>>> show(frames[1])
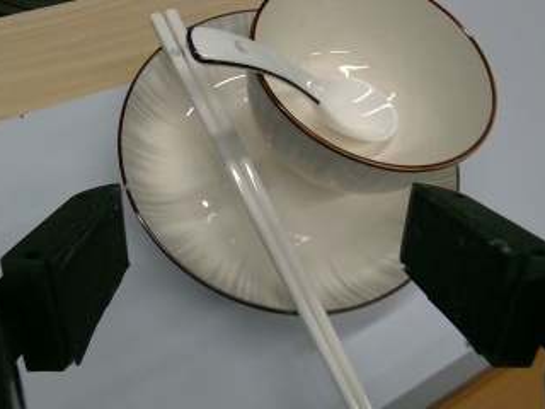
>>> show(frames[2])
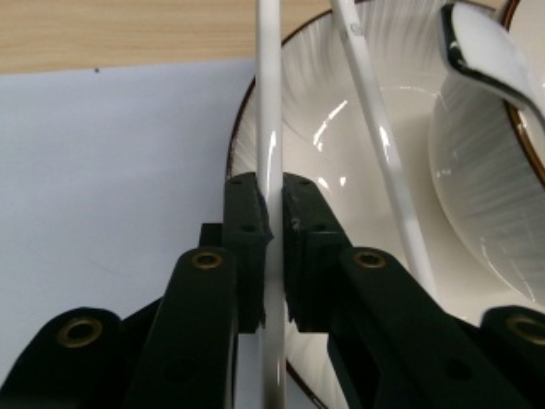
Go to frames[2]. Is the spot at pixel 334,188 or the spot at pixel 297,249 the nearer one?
The spot at pixel 297,249.
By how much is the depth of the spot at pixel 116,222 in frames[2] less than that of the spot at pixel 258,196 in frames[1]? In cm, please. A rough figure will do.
4 cm.
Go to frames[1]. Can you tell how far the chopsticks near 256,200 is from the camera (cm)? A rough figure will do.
17 cm.
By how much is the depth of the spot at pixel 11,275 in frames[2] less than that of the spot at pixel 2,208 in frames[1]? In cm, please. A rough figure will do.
6 cm.
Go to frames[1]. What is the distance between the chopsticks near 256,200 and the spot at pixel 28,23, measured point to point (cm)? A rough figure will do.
22 cm.
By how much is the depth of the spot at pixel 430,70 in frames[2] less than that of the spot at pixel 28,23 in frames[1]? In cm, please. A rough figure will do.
7 cm.
